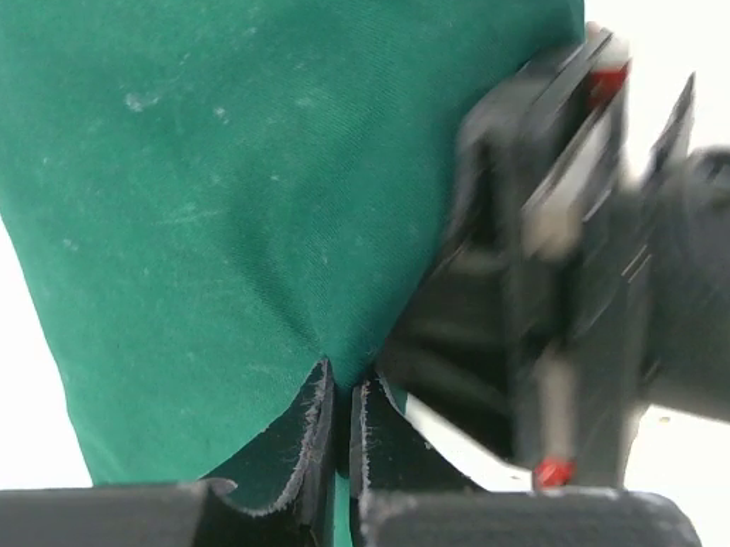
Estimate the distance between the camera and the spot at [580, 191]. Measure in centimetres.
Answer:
8.7
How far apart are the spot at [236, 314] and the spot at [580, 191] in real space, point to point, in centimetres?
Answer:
9.5
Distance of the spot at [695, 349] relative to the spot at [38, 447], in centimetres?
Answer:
34.6
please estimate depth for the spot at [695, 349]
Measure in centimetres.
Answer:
9.8
